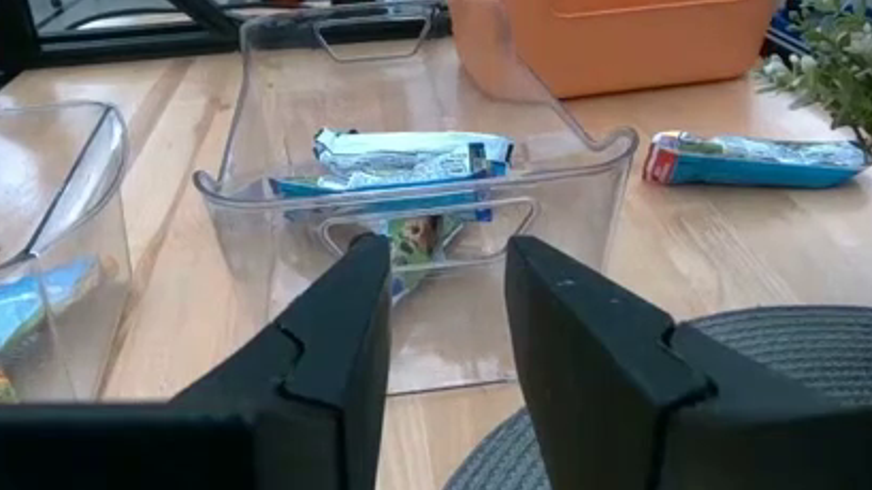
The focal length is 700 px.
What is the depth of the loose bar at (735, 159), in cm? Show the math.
Actual span ≈ 12.9 cm
Edges: (647, 157), (868, 164)
Span in the image = √((868 − 647)² + (164 − 157)²) = 221 px
Distance from the camera = focal length × actual span / span in the image = 700 × 12.9 / 221 = 40.9 cm
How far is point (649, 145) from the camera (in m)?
0.477
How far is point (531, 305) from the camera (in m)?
0.092
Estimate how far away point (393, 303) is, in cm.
26.7
